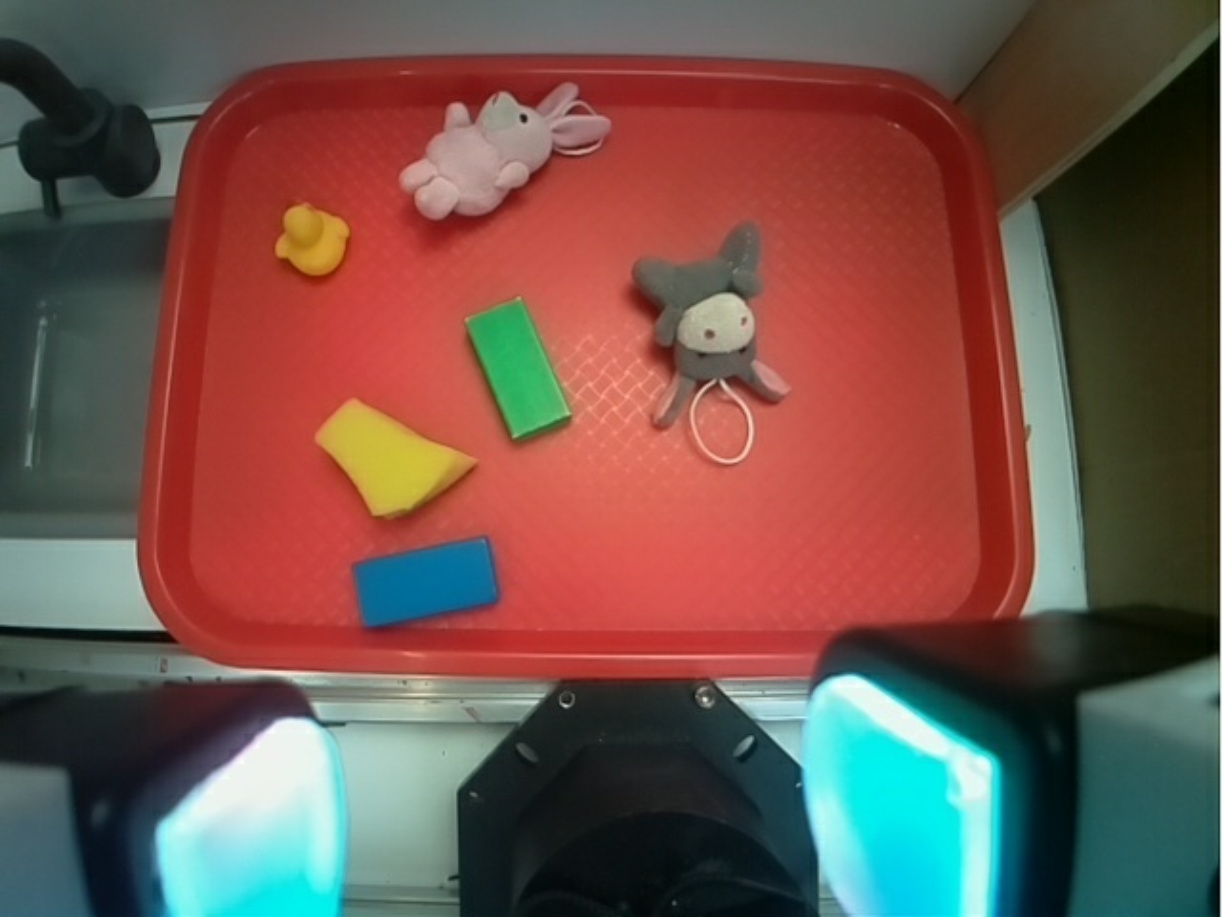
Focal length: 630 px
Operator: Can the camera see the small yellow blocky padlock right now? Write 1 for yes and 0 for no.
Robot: 0
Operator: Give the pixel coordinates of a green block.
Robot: <518, 367>
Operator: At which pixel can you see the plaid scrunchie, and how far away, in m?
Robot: I don't see the plaid scrunchie anywhere in the frame.
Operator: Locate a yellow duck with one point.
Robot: <310, 241>
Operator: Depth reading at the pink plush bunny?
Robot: The camera is separated from the pink plush bunny by 0.279 meters.
